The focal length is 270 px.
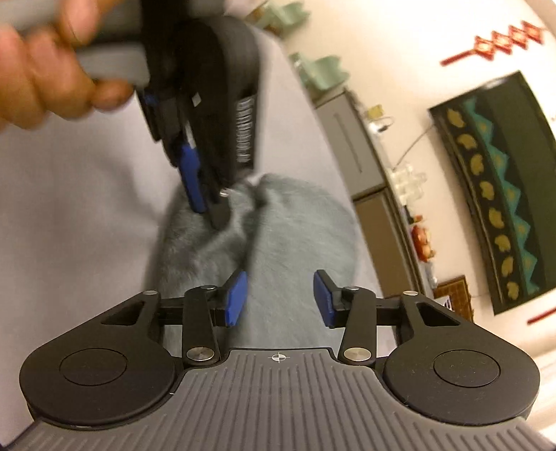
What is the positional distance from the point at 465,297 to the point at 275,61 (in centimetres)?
174.5

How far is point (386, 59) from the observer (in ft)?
5.06

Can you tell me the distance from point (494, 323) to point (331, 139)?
5.559ft

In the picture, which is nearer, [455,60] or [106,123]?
[106,123]

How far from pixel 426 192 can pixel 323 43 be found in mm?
1420

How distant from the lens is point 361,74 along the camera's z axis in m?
1.67

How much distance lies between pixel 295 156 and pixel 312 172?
0.161 ft

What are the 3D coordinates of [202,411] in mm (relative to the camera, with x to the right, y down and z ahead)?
(-15, 38, 43)

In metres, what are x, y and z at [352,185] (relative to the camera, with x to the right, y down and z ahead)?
(0.425, -0.229, 1.460)

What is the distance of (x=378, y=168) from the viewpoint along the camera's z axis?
137.3 cm

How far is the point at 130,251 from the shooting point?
0.15m

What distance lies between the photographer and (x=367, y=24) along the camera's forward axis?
5.092 feet

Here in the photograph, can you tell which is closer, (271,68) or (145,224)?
(145,224)

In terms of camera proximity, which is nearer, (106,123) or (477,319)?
(106,123)

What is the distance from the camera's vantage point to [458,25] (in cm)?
116.8

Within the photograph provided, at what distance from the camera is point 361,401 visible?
45 millimetres

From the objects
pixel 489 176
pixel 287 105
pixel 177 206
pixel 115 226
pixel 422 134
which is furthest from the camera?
pixel 422 134

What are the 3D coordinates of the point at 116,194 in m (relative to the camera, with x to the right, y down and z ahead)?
(-0.110, -0.021, 0.156)

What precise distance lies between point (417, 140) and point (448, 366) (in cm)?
182.8

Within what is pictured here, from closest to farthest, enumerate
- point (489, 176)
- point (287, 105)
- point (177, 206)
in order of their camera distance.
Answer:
1. point (177, 206)
2. point (287, 105)
3. point (489, 176)

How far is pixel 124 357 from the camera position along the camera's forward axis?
0.05 meters

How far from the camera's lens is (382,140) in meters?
1.59

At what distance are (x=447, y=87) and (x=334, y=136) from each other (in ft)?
2.99
